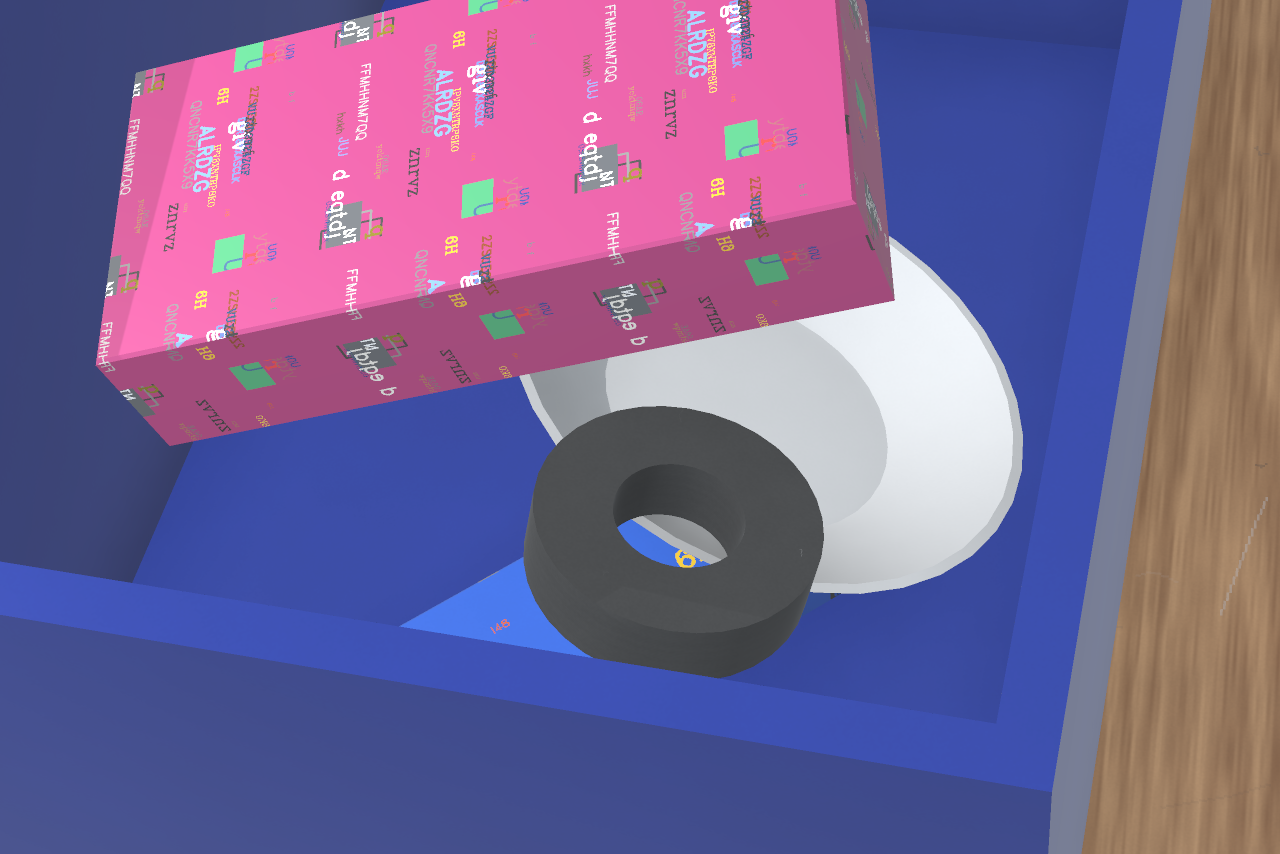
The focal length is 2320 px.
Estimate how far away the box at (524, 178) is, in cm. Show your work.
Physical span ≈ 17.8 cm
Opposite edges: (110, 261), (875, 108)
Span in pixels = sqrt((875 - 110)^2 + (261 - 108)^2) = 780 px
Depth = focal length * physical span / span in pixels = 2320 * 17.8 / 780 = 52.9 cm
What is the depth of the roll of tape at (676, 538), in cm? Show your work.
Physical span ≈ 6.9 cm
Opposite edges: (529, 514), (818, 562)
Span in pixels = sqrt((818 - 529)^2 + (562 - 514)^2) = 293 px
Depth = focal length * physical span / span in pixels = 2320 * 6.9 / 293 = 54.6 cm
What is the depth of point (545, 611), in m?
0.547
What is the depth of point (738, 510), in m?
0.558
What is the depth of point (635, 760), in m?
0.417
